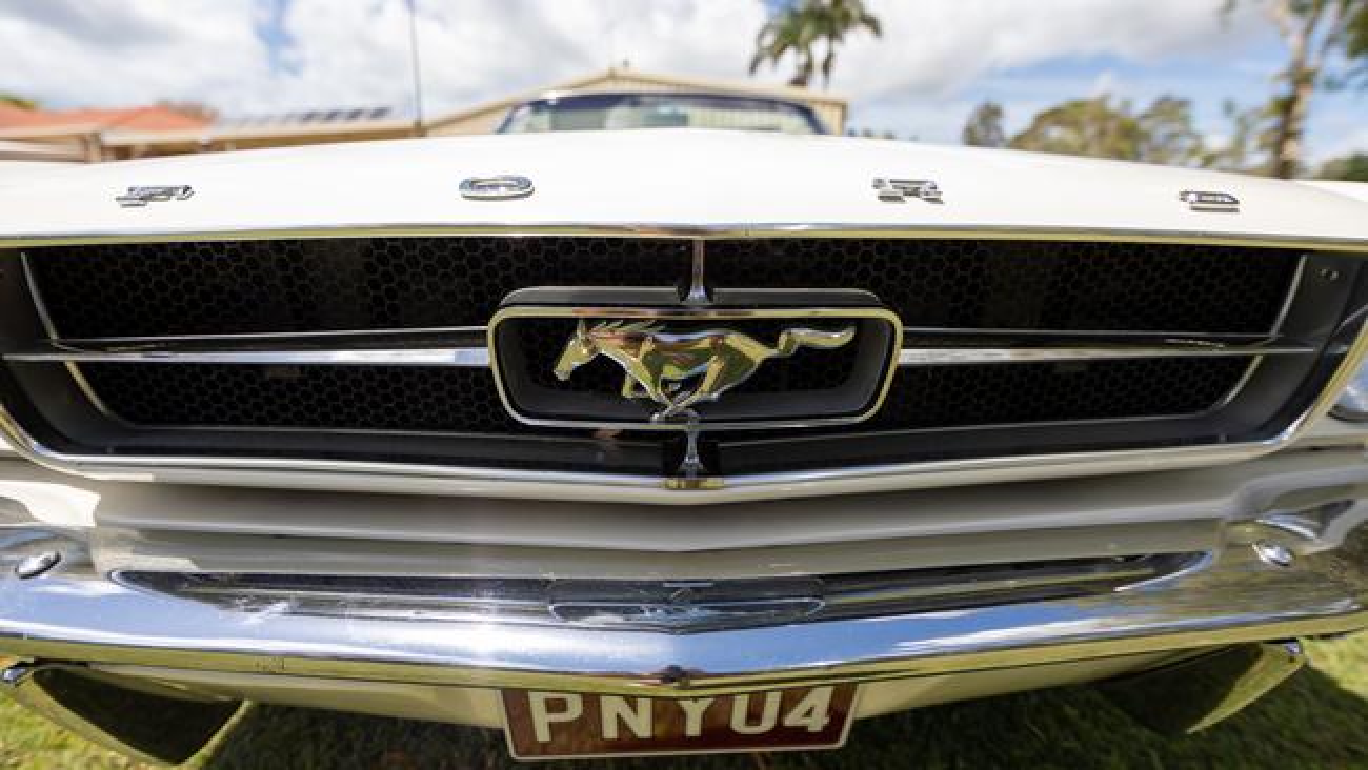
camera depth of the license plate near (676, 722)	0.719 metres
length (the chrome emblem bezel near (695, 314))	0.306 metres
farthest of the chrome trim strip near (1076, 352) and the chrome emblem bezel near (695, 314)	The chrome trim strip
